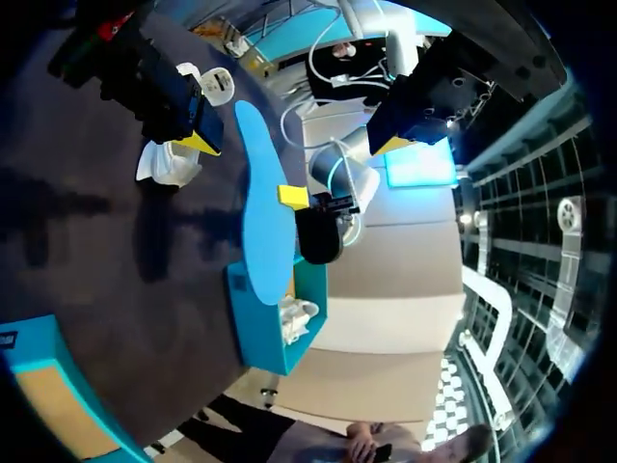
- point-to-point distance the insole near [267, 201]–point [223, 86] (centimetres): 23
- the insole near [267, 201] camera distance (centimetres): 22
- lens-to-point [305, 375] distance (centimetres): 172
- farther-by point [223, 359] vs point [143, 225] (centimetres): 13
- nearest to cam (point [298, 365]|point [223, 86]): point [223, 86]
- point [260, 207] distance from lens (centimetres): 20
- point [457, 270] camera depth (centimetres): 130
